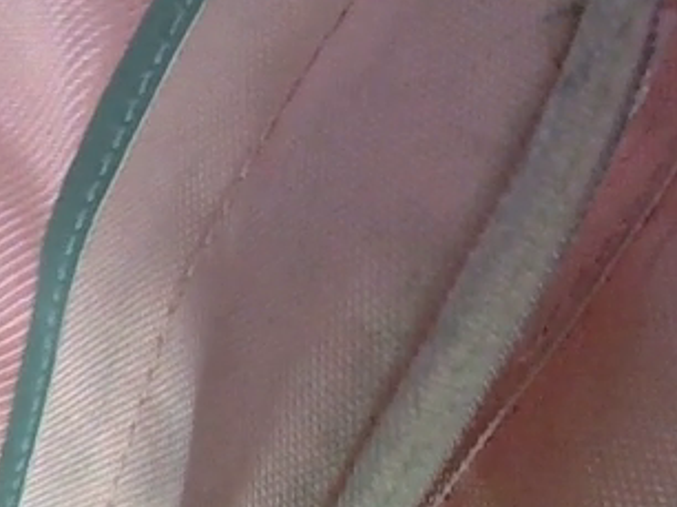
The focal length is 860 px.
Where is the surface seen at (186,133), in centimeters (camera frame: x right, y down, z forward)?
(-1.9, -1.5, 10.9)

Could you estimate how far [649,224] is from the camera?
0.272 feet

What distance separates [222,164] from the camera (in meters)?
0.10

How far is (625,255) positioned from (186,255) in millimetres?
52

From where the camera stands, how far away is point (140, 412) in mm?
109

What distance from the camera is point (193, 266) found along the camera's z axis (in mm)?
106

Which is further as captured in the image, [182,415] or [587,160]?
[182,415]

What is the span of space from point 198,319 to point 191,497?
0.02m

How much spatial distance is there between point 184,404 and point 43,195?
0.192 ft

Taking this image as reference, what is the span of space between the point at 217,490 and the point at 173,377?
0.63 inches

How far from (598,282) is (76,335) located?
0.232 feet

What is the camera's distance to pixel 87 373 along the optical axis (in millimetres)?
117

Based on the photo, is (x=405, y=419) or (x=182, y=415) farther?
(x=182, y=415)

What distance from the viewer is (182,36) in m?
0.11

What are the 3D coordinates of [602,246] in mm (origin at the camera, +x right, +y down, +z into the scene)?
(26, -1, 84)

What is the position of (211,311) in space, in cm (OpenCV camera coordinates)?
(-1.5, 0.7, 10.3)

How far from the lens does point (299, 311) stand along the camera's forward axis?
9.3cm

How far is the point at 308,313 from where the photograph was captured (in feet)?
0.30

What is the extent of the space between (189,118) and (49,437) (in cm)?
4.8

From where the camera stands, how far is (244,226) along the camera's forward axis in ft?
0.33
